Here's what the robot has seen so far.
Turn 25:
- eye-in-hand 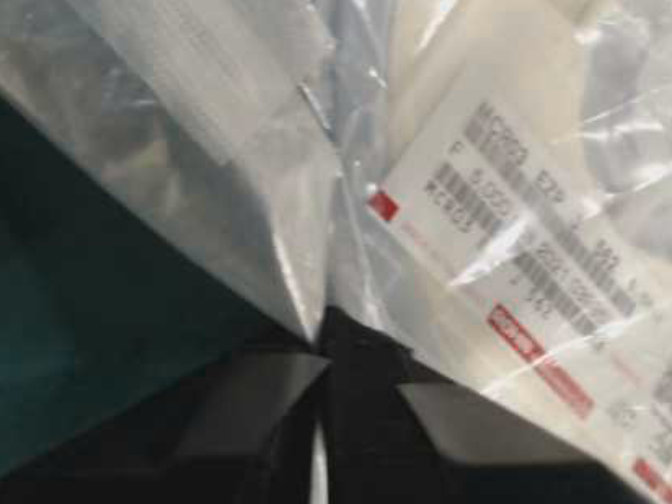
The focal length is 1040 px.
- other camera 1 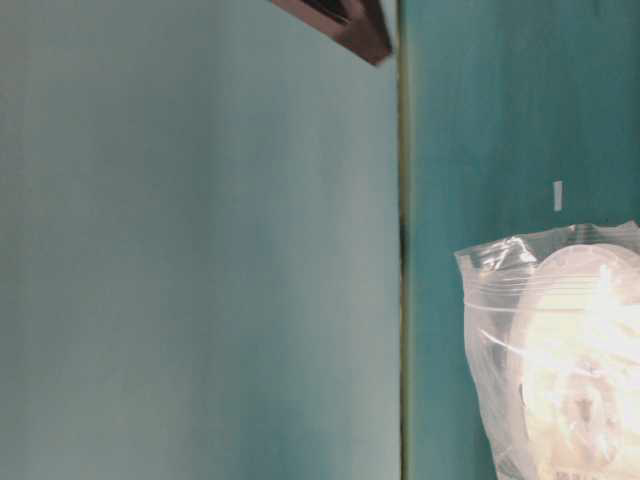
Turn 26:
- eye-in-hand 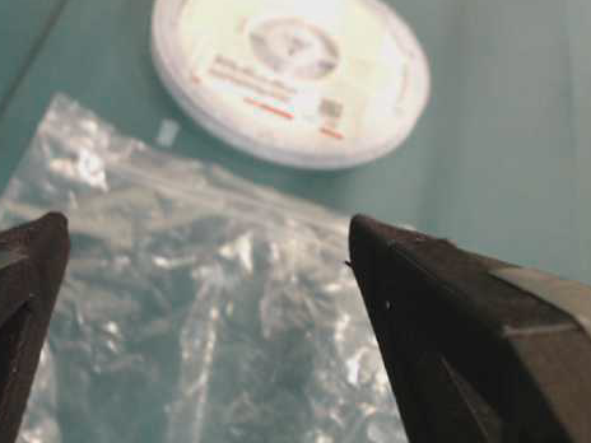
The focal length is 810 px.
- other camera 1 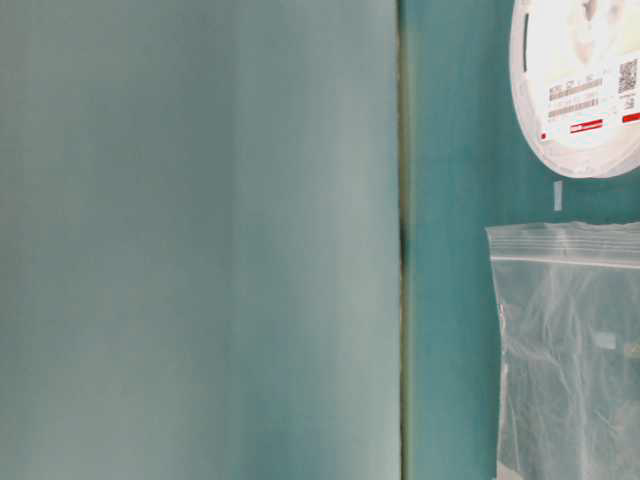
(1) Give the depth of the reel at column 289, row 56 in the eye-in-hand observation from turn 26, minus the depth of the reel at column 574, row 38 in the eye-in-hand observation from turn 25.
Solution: 286 mm
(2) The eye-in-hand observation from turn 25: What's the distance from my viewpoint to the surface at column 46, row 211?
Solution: 147 mm
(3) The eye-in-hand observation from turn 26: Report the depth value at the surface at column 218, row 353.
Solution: 370 mm
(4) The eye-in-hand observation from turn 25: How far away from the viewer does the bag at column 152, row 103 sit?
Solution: 159 mm
